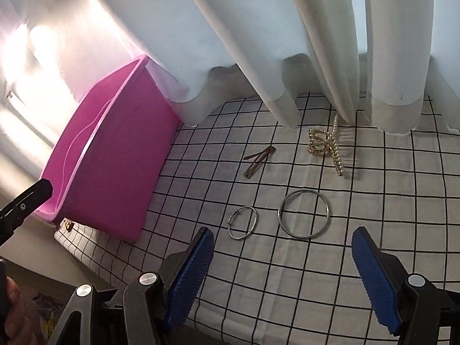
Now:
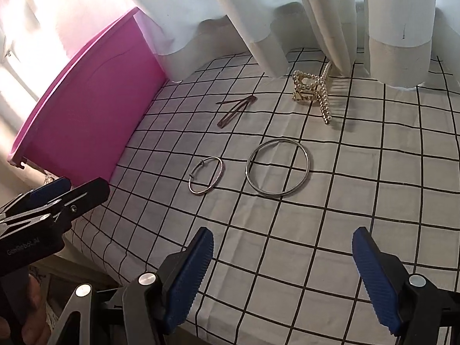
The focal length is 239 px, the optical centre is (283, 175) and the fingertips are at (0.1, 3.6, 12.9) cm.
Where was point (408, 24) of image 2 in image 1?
[405, 86]
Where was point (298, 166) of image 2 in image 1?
[320, 212]
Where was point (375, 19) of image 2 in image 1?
[378, 82]
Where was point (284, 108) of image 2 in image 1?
[302, 159]
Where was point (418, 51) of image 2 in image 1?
[413, 106]
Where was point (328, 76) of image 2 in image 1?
[337, 127]
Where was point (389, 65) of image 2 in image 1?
[389, 119]
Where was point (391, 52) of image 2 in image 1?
[391, 109]
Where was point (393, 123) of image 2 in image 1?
[392, 170]
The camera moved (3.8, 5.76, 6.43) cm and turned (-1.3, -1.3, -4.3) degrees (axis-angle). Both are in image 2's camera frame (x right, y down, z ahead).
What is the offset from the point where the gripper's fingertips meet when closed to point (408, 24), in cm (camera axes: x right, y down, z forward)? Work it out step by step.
Same point in image 1: (405, 86)
Lens distortion: too large to triangulate
Depth by eye ≈ 19.4 cm
Right of the camera ≈ 13.6 cm
Down from the camera ≈ -16.5 cm
Offset = (right, down, depth) − fingertips = (13.6, -16.5, 19.4) − (0.1, 3.6, 12.9) = (13.5, -20.1, 6.5) cm
Would closing now pinch that exact spot? no
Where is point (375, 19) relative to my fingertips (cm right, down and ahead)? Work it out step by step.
Same point in image 1: (378, 82)
Lens distortion: too large to triangulate
Depth by eye ≈ 21.0 cm
Right of the camera ≈ 10.3 cm
Down from the camera ≈ -17.5 cm
Offset = (right, down, depth) − fingertips = (10.3, -17.5, 21.0) − (0.1, 3.6, 12.9) = (10.2, -21.1, 8.1) cm
Would closing now pinch that exact spot? no
